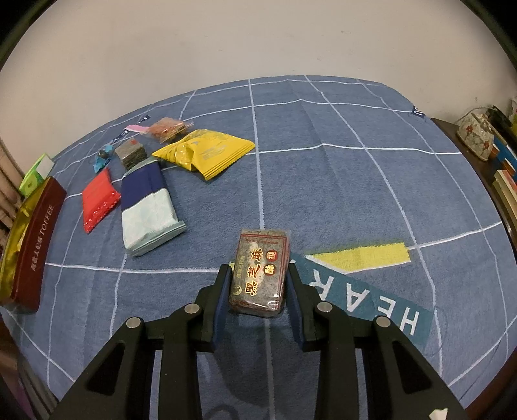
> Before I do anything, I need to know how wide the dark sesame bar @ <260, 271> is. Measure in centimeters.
3.0
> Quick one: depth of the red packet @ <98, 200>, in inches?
7.0
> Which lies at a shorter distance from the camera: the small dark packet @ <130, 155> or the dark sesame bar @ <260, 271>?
dark sesame bar
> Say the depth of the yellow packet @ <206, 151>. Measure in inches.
7.2
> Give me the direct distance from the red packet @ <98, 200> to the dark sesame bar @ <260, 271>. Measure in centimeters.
20.6
